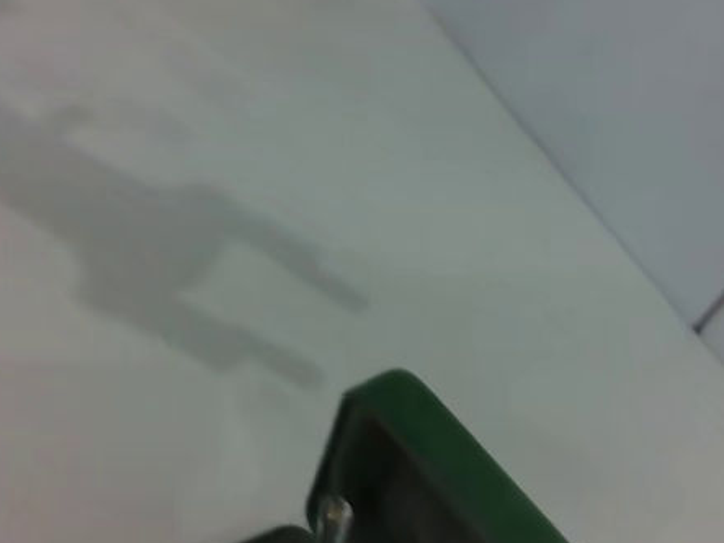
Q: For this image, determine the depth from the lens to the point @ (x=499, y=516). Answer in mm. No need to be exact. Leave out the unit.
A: 220
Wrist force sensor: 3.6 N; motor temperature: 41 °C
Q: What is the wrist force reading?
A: 3.6 N
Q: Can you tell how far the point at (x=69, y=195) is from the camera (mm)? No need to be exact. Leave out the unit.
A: 385
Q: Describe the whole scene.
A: A plain, pale surface fills most of the view, with a soft grey shadow of a two-pronged shape on the left. A dark green object with a black inner part pokes in from the bottom edge. A thin dark line runs diagonally across the upper right, with a slightly bluish-grey area beyond it.
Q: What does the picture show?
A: It shows a blurry close view of a pale surface with a grey shadow on it and a dark green and black object at the bottom edge.
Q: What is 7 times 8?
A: 56
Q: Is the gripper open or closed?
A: I can't tell for sure, because the gripper's jaws aren't clearly visible.
